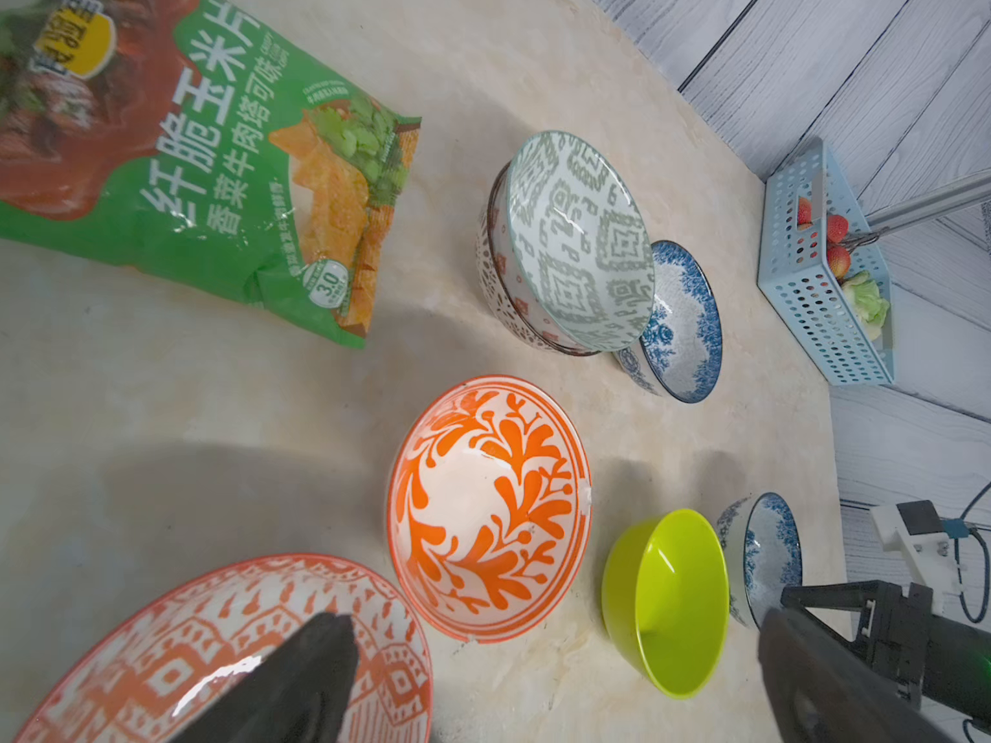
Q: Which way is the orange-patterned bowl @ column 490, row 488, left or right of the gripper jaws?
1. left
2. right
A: 1
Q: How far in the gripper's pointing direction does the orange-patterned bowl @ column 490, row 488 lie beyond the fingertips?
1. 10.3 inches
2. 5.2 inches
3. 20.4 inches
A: 2
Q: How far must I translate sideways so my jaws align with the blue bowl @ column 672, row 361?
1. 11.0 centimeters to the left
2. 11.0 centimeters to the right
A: 2
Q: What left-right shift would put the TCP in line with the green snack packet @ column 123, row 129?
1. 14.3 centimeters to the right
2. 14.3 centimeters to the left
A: 2
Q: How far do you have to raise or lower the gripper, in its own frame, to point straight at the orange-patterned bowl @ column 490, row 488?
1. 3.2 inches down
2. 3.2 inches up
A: 1
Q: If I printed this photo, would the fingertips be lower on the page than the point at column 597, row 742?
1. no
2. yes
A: 1
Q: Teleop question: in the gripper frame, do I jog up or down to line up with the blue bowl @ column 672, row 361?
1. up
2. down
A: 2
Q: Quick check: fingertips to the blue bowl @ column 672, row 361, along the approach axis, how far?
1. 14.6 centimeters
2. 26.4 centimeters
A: 2
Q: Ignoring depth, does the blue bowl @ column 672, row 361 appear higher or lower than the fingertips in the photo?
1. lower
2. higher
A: 2
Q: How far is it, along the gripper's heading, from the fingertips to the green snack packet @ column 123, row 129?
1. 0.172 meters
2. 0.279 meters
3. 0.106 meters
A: 3
